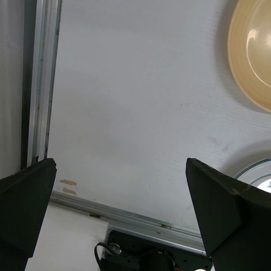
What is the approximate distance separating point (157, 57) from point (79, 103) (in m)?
0.138

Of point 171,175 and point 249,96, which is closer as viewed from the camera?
point 249,96

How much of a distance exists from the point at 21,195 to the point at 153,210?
31.9 centimetres

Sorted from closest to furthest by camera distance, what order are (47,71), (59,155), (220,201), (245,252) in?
(245,252), (220,201), (47,71), (59,155)

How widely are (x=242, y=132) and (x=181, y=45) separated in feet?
0.502

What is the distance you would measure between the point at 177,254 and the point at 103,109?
30.5cm

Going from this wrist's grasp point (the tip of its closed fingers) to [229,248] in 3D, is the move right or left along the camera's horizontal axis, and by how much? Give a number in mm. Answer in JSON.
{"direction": "right", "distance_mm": 49}

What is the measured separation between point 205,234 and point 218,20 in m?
0.274

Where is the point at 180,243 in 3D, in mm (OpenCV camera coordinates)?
(82, 201, 408)

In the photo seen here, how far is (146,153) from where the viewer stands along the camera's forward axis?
1.177 ft

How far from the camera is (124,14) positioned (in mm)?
301

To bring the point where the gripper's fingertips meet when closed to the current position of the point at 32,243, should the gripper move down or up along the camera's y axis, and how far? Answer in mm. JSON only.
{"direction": "down", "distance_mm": 39}

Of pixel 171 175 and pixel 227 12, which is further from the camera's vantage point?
pixel 171 175

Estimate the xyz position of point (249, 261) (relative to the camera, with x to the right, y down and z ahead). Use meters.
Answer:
(0.039, 0.043, 0.076)

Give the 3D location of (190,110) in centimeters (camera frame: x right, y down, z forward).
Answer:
(8.1, -3.7, 32.9)

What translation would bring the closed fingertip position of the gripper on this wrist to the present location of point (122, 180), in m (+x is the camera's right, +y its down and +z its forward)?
(-0.012, 0.060, 0.231)

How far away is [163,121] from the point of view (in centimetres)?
34.0

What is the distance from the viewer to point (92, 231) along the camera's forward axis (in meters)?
0.419

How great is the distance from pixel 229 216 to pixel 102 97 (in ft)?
0.924

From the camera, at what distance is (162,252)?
40.5 cm

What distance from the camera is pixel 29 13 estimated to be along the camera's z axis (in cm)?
35.1

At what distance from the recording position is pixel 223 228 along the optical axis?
0.094m

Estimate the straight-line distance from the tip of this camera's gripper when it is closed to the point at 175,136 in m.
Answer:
0.209

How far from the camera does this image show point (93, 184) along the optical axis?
39.0 cm

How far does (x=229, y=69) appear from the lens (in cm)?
30.5

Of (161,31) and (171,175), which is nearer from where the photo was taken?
(161,31)

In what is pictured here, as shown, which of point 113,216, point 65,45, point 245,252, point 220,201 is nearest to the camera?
point 245,252
